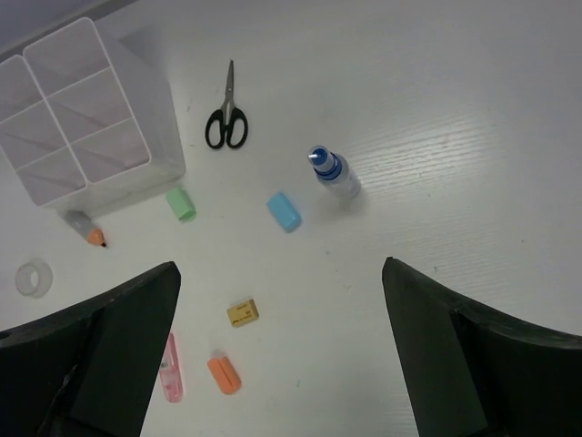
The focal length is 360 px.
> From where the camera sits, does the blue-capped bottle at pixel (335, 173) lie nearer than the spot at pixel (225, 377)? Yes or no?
Yes.
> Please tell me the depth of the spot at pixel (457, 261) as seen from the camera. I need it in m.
0.362 meters.
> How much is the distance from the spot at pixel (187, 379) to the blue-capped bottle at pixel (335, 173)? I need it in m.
0.320 meters.
